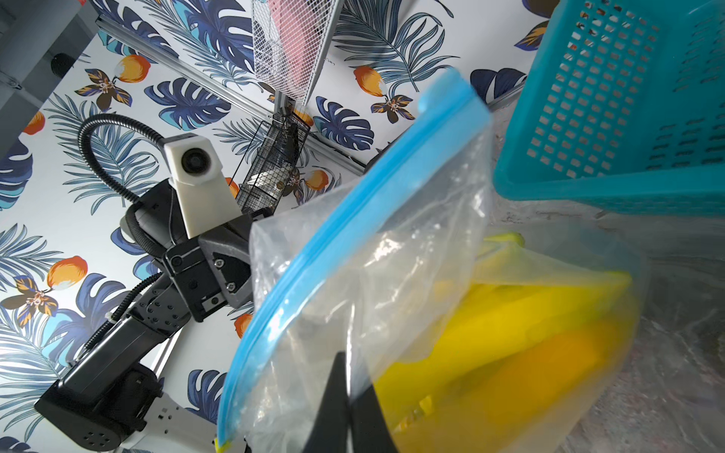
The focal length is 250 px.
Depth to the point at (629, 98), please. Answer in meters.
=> 0.238 m
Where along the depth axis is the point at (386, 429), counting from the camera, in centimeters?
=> 6.0 cm
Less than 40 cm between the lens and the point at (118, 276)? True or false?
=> false
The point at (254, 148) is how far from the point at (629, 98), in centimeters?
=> 85.7 cm
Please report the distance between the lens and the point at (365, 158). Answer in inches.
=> 35.9 in
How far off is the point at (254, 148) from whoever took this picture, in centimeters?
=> 85.0 cm
